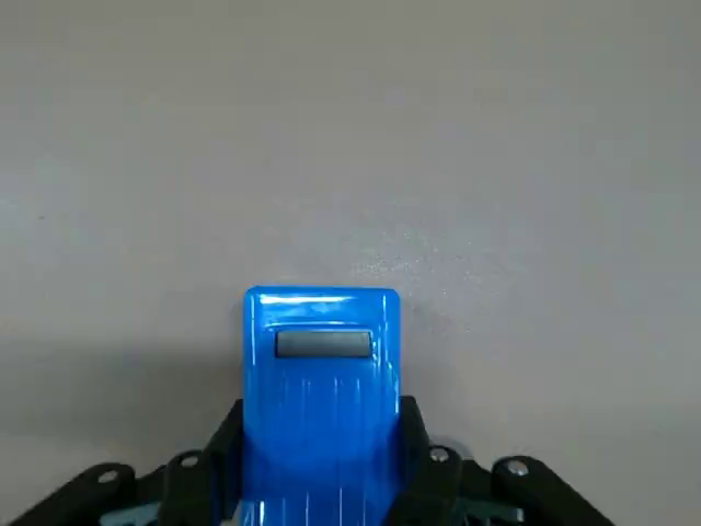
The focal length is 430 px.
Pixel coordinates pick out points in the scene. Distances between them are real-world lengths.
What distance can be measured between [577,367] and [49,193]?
0.224m

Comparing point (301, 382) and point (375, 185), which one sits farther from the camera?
point (375, 185)

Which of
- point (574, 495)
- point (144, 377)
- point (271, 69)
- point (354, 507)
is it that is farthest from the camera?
point (271, 69)

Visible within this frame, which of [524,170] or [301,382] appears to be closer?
[301,382]

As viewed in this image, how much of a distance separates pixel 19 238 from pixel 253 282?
0.093 meters

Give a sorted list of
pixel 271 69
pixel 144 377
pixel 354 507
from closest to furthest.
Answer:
pixel 354 507
pixel 144 377
pixel 271 69

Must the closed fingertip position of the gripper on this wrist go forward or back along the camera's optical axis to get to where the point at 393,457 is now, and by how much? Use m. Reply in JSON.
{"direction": "back", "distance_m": 0.025}

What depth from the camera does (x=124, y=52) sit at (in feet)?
0.581

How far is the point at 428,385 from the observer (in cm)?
16.7

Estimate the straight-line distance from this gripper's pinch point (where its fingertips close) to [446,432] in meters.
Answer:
0.048

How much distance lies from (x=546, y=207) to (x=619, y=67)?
0.253 ft

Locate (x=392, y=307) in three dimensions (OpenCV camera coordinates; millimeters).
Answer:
(13, 14, 136)

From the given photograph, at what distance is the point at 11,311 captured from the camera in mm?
160

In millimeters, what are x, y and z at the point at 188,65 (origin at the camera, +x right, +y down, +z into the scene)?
(-69, -85, 178)

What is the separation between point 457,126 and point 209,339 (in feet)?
0.443

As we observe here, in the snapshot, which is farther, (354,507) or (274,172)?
(274,172)

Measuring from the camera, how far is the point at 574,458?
167 mm

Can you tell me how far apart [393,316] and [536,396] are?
7.8cm

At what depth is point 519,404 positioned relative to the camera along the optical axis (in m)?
0.168

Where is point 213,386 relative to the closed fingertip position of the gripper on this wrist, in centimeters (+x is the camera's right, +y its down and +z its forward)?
(-4.5, -0.8, 0.6)

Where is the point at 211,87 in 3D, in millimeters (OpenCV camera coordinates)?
(-59, -75, 178)

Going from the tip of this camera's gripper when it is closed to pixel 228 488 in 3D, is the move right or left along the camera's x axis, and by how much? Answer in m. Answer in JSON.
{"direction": "left", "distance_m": 0.025}

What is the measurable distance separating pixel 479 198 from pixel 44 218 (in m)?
0.176

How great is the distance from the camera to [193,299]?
0.543 ft

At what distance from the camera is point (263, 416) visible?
12.9 cm

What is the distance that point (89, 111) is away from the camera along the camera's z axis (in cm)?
17.3

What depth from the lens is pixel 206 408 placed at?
0.526 ft
